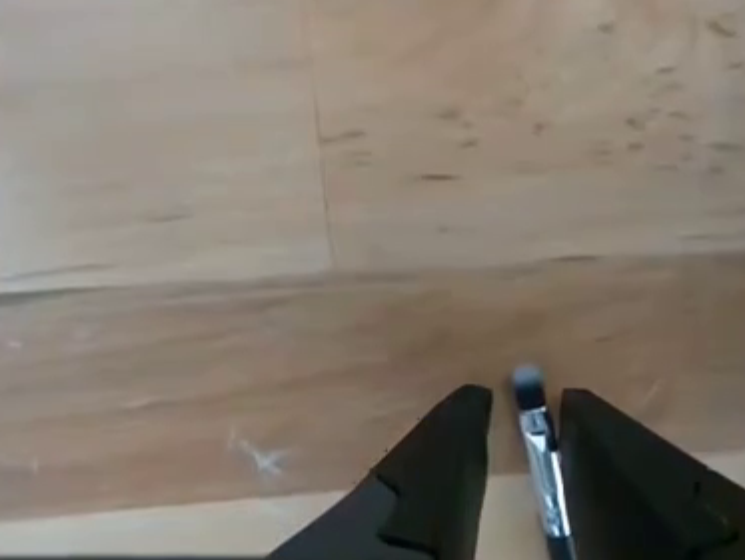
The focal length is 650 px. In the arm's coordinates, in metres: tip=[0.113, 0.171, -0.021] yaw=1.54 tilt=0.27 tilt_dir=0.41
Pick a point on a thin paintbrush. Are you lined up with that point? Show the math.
Thin paintbrush: at (532, 441)
Going straight down, the gripper lands at: (528, 410)
Error right in the picture: about 0.000 m
Error up in the picture: about 0.001 m
Picture right, in the arm's axes = (cos(yaw), sin(yaw)) = (cos(1.54), sin(1.54)) = (0.031, 1.000)
Picture up, in the arm's axes = (-sin(yaw), cos(yaw)) = (-1.000, 0.031)
Move = error right * picture right + error up * picture up = 0.000 * (0.031, 1.000) + 0.001 * (-1.000, 0.031) = (-0.001, 0.000) m
Goal = tip + move = (0.113, 0.171) + (-0.001, 0.000) = (0.112, 0.171) m
Length of the move = sqrt((-0.001)^2 + 0.000^2) = 0.001 m
Lined up (within 0.02 m)? 0.001 < 0.02, so yes
